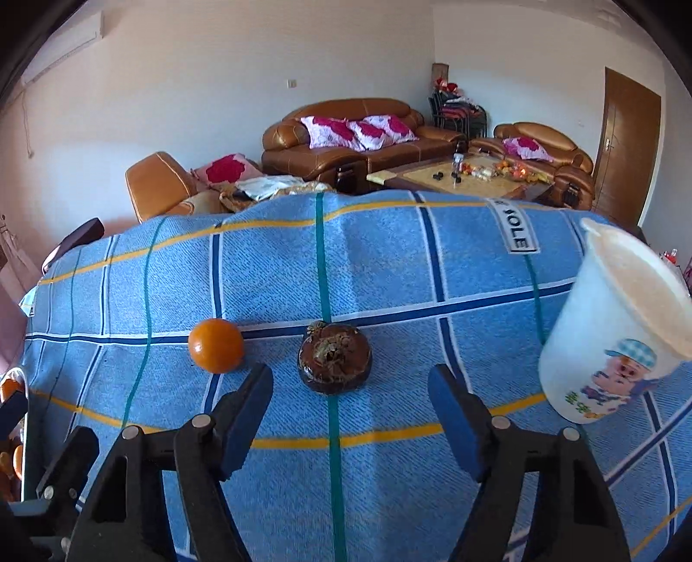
The blue plaid cloth located at (389, 281) vs the dark brown mangosteen located at (334, 363), which is nearer the lens? Answer: dark brown mangosteen
Which sits further from the lens, the spot at pixel (347, 230) or the spot at pixel (559, 360)? Answer: spot at pixel (347, 230)
What's the additional depth of the spot at pixel (174, 105) compared with the spot at pixel (325, 476)? Answer in millimeters. Digits only. Answer: 1265
What distance separates the spot at pixel (554, 154) from the camera? Answer in millimeters. Digits only. Answer: 1982
camera to the spot at pixel (286, 259) longer than camera to the spot at pixel (310, 521)? Answer yes or no. Answer: Yes
Kindly provide the distance between the blue plaid cloth located at (389, 281) and the dark brown mangosteen located at (334, 363). Answer in millimeters. Digits only. Answer: 67
